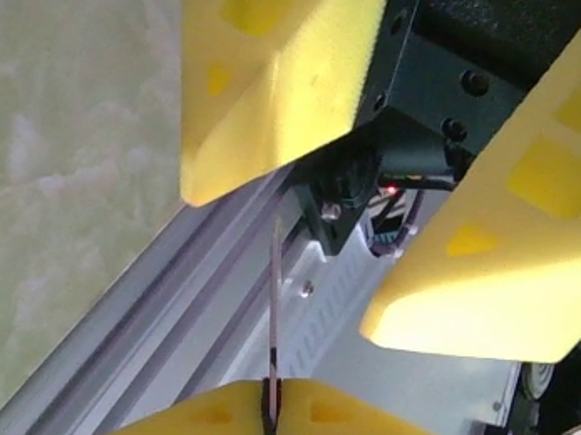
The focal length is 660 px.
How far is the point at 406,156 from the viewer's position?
431mm

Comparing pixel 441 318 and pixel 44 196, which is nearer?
pixel 441 318

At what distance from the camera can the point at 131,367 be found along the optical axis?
0.29m

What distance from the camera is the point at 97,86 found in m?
0.26

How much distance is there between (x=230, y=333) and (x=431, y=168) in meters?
0.17

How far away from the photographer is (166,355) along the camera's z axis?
30.7 centimetres

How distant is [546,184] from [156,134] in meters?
0.22

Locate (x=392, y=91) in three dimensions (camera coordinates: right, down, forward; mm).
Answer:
(26, -32, 166)

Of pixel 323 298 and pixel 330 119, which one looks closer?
pixel 330 119

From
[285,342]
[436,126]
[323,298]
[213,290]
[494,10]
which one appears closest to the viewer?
[494,10]

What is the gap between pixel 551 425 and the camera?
341.8 centimetres

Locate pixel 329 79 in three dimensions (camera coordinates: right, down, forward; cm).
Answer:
(0.7, -2.7, 12.7)

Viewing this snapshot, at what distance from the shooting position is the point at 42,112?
0.23 meters

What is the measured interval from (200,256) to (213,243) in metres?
0.01

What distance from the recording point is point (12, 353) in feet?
0.77

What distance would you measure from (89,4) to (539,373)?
5.517ft

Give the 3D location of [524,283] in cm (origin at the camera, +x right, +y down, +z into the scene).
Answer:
(3.1, 0.9, 8.9)

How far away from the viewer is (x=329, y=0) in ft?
0.35

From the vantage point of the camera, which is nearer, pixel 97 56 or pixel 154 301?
pixel 97 56

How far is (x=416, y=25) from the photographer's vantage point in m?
0.15

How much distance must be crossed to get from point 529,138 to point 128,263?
215 millimetres

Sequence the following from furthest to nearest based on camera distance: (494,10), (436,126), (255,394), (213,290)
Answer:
(213,290) > (436,126) > (494,10) > (255,394)
